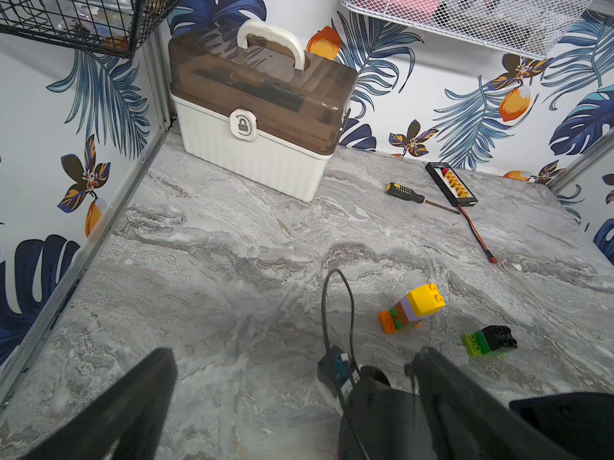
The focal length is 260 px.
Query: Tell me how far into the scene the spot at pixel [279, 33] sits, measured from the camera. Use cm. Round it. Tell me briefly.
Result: That's 41 centimetres.
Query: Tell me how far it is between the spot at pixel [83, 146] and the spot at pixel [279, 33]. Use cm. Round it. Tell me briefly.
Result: 37 centimetres
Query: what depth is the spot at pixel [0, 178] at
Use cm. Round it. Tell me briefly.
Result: Estimated at 28 centimetres.
